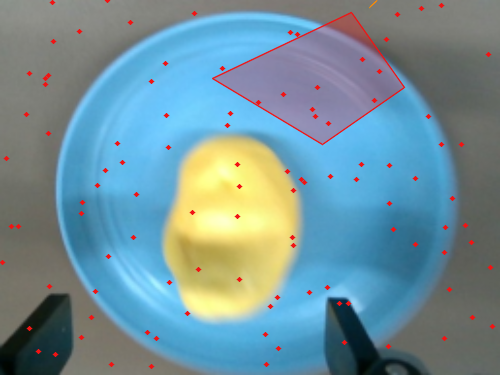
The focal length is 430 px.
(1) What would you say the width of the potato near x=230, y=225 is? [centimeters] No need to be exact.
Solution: 6
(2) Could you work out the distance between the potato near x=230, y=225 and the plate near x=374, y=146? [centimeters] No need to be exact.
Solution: 8
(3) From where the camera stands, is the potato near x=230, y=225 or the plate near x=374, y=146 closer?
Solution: potato
